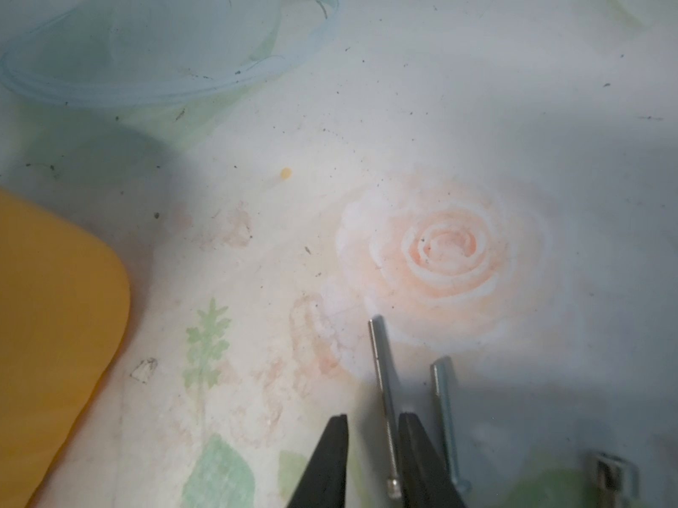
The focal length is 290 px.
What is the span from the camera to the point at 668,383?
84 mm

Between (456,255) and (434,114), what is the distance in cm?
7.0

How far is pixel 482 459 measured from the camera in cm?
9.1

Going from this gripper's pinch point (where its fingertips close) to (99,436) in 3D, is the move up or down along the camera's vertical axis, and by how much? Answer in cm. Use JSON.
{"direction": "down", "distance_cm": 2.1}

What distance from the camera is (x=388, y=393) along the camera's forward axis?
4.15 inches

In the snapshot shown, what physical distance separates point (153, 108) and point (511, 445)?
251mm

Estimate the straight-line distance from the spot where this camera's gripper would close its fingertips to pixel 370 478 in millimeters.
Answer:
22

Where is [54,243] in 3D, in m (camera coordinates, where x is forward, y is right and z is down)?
(0.116, -0.105, -0.004)

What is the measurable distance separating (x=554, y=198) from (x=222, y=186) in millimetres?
159

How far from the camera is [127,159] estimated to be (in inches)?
7.27

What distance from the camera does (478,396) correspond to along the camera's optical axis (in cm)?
9.8

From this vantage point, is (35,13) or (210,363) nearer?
(210,363)

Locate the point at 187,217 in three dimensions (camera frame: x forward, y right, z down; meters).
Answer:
(0.158, -0.078, -0.018)

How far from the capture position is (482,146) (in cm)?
12.9

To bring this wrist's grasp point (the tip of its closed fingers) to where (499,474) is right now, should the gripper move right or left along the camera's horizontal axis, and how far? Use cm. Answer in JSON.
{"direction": "right", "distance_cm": 4.4}

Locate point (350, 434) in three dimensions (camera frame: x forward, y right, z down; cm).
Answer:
(10.5, 0.5, 6.3)

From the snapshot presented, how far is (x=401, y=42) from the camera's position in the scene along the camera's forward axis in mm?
161

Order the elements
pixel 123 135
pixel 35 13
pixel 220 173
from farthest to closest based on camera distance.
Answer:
pixel 35 13, pixel 123 135, pixel 220 173

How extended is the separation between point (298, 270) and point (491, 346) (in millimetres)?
85

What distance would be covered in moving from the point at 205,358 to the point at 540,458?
0.440 feet

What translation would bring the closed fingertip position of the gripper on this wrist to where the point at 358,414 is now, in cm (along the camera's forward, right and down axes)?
(1.3, -0.2, 0.3)

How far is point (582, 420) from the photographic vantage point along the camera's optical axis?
0.088 meters

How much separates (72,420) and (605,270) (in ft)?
0.730

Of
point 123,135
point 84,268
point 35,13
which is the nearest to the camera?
point 84,268

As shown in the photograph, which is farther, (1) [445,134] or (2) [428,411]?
(1) [445,134]

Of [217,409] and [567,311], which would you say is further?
[217,409]

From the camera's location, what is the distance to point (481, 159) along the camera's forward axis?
0.127 metres
